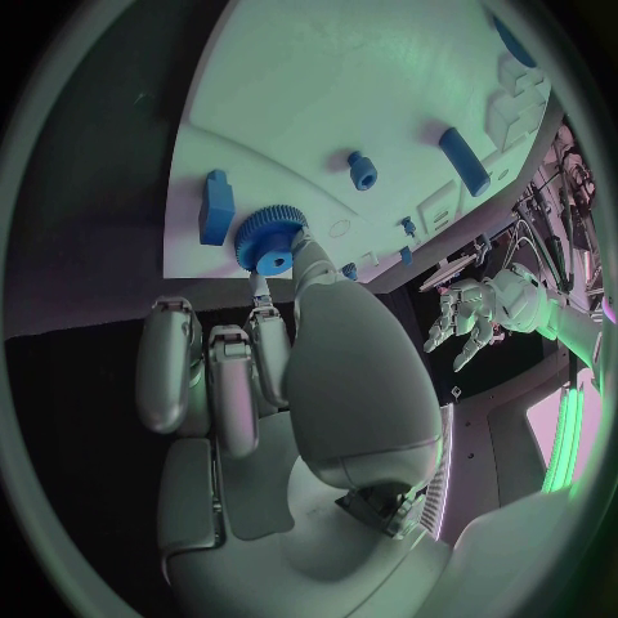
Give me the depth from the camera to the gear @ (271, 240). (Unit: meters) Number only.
0.119

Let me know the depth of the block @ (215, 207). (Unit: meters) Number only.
0.064

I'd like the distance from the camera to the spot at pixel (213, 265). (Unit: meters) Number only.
0.140

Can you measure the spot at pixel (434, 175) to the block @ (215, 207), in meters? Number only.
0.185

